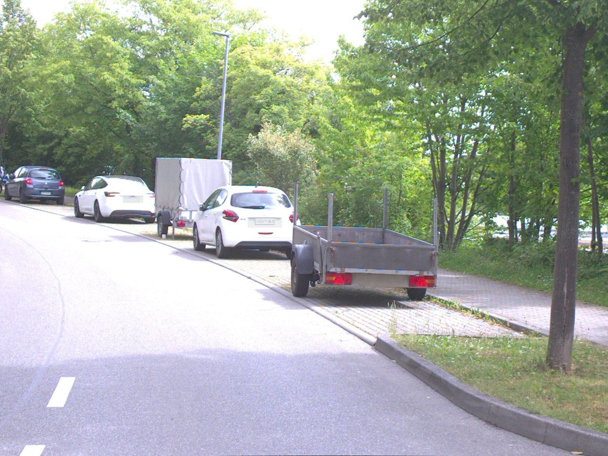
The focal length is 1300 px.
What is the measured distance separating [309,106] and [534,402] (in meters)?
34.5

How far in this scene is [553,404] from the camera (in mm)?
9288

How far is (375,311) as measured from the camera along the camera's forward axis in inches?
662

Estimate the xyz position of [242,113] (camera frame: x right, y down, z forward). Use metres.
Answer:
(-2.12, -3.91, 44.92)

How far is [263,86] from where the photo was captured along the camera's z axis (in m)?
43.1

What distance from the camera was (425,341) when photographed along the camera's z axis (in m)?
12.4

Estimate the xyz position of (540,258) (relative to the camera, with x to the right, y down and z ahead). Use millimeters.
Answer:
(4202, 536, 23121)

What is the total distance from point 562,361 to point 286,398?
2.48m

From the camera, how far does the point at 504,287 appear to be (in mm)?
20163

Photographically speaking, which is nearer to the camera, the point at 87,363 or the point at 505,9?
the point at 505,9

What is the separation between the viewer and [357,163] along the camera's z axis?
1378 inches

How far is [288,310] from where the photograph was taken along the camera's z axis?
55.4 ft

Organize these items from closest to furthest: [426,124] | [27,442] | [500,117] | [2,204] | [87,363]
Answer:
[27,442] → [87,363] → [500,117] → [426,124] → [2,204]

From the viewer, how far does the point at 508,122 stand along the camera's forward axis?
26014mm

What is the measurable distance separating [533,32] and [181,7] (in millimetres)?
43090

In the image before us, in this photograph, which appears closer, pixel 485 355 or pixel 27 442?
pixel 27 442

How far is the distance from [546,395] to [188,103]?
3794cm

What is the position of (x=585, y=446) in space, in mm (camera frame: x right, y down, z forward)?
(1665, 1283, 7689)

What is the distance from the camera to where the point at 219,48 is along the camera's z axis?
4728cm

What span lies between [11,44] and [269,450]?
52969 millimetres

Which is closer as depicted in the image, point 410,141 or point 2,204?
point 410,141

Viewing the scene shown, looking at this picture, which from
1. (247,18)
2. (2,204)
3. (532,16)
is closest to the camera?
(532,16)

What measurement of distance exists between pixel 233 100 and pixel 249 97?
6.87ft
